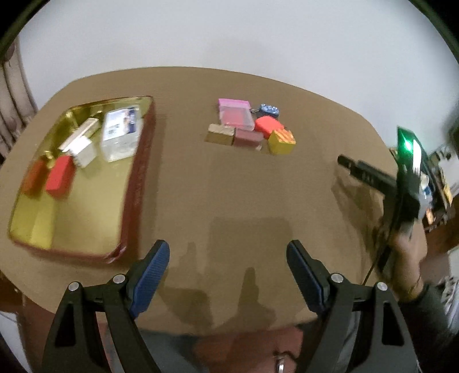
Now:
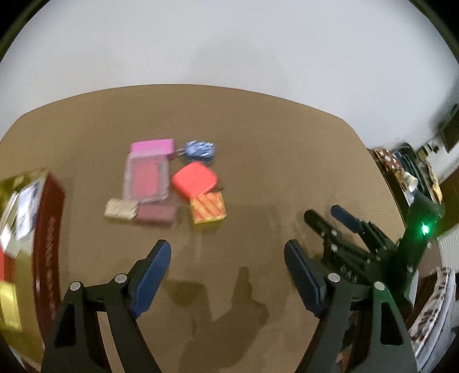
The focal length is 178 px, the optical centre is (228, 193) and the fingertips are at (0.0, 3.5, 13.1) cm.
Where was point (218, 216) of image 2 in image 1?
[291, 141]
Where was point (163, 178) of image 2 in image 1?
[248, 119]
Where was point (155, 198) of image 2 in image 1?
[245, 129]
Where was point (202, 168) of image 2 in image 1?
[273, 119]
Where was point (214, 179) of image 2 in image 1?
[282, 125]
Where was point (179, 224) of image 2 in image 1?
[261, 147]
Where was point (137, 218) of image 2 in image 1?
[235, 136]
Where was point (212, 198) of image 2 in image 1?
[286, 131]
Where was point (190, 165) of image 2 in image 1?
[265, 117]
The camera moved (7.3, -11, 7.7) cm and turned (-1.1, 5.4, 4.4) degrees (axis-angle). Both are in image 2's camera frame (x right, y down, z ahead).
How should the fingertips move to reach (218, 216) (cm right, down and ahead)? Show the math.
Same point in image 1: (291, 141)
Lens distortion: too large to triangulate
Depth: about 17.3 cm
Right of the camera = (x - centre x) * depth / focal length = (218 - 228) * 17.3 / 178 = -1.0 cm
Down from the camera = (y - centre y) * depth / focal length = (216 - 193) * 17.3 / 178 = 2.2 cm
From the fingertips = (right, down, depth) - fingertips = (-1.0, 2.2, 17.3) - (0.0, 3.5, 13.1) = (-1.0, -1.3, 4.2) cm
Would the fingertips close on that exact spot? no
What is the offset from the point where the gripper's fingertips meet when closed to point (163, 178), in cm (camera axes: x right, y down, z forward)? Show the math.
Same point in image 1: (248, 119)
Lens distortion: too large to triangulate
Depth: about 19.3 cm
Right of the camera: about -7.5 cm
Down from the camera: about -1.8 cm
From the fingertips = (right, down, depth) - fingertips = (-7.5, -1.8, 19.3) - (0.0, 3.5, 13.1) = (-7.5, -5.3, 6.2) cm
Would the fingertips close on that exact spot? no
